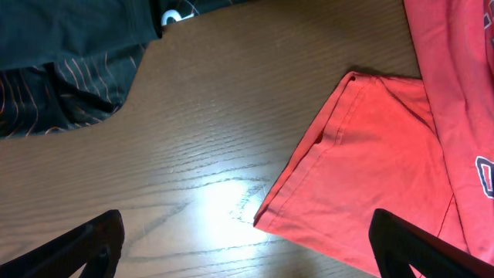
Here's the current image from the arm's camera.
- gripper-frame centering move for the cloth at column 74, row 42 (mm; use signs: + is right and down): -158, -57
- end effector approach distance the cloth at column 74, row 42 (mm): 172
